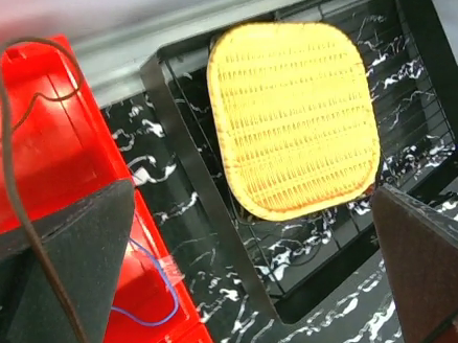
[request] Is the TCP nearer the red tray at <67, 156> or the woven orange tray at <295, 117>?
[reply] red tray
